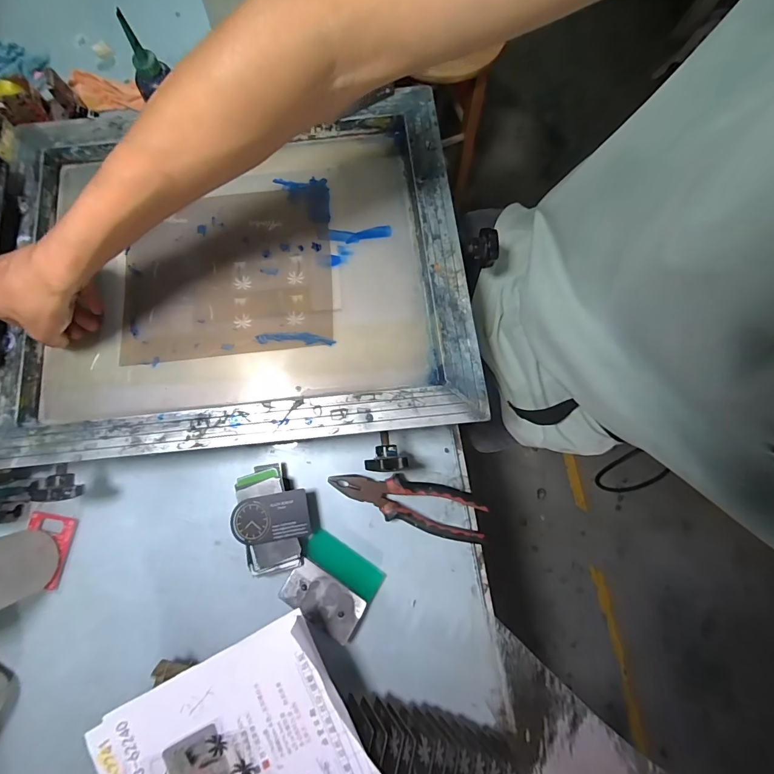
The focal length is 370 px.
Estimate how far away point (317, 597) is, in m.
0.41
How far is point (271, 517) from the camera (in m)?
0.42
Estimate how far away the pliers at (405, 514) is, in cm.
44.6
